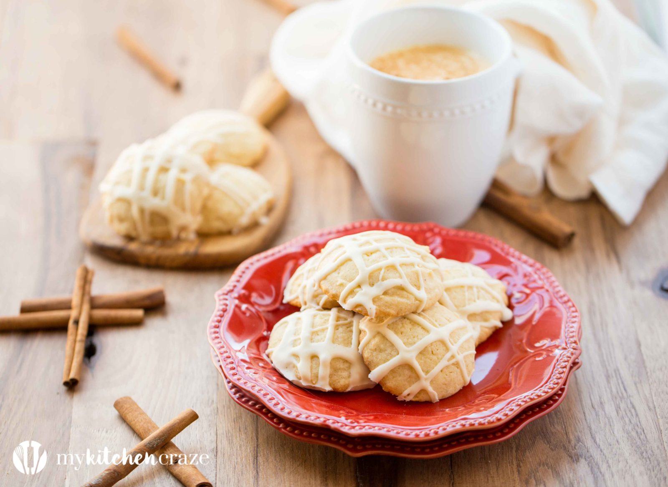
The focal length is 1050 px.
Input: the depth at the cinnamon stick at (101, 301)? In cm, please.
Output: 65.4 cm
Input: Not the pixel distance, the real one: how far is the red scalloped plate at (377, 410) from the cinnamon stick at (101, 301)? In cm, please.
Output: 20.5 cm
Input: Which has more distance from the camera: the frothy beige drink or the red scalloped plate at (377, 410)?
Output: The frothy beige drink
Input: The spot at pixel (634, 92) and the frothy beige drink at (430, 63): distance? In cm, please.
Output: 16.6 cm
Input: Tell me how far into the scene the glazed cookie at (379, 274) sits, measured from the camera. In cm, please.
Output: 54.8 cm
